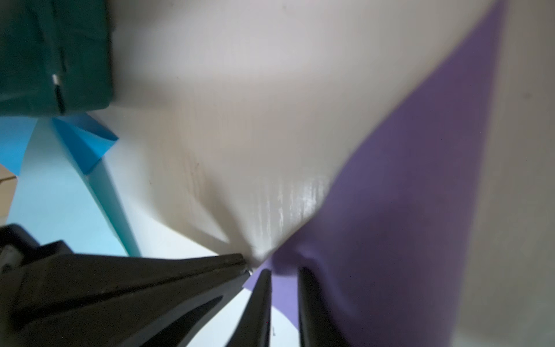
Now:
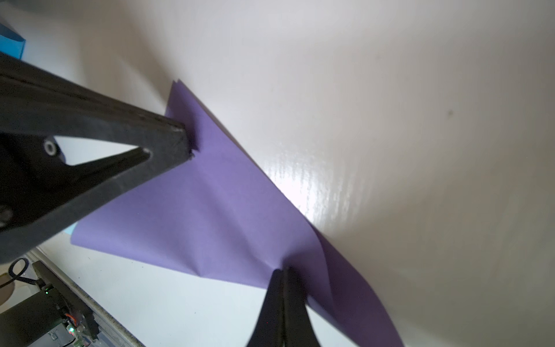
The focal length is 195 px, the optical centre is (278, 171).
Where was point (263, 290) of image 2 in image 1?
out of view
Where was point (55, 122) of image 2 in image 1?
moved
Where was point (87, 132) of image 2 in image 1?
moved
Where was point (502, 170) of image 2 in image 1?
out of view
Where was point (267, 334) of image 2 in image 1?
on the gripper
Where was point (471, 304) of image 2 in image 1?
out of view
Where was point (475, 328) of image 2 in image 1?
out of view
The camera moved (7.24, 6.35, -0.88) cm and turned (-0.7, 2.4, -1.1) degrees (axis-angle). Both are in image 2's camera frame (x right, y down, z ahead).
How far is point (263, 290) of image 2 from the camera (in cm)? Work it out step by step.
Same point in image 1: out of view, so can't triangulate
Depth by eye ≈ 11.0 cm
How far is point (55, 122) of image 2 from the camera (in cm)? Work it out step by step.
Same point in image 1: it moved, so can't triangulate
Depth by eye ≈ 6.2 cm
